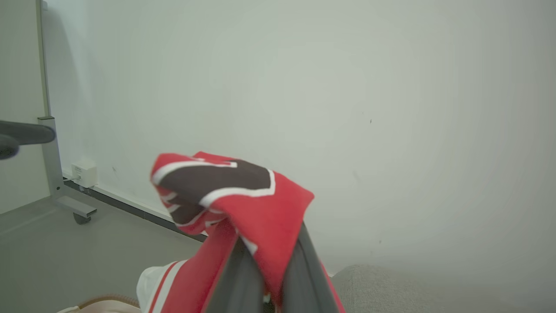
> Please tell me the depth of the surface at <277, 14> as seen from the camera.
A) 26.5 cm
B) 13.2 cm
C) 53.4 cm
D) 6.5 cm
C) 53.4 cm
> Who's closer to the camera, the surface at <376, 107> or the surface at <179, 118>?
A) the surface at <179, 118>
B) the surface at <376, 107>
B) the surface at <376, 107>
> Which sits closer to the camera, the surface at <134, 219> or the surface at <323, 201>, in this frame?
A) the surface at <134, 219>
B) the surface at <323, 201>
B) the surface at <323, 201>
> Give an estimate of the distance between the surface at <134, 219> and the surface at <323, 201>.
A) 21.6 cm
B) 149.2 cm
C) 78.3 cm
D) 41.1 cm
C) 78.3 cm
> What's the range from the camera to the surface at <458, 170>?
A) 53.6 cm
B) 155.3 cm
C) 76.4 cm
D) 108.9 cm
A) 53.6 cm
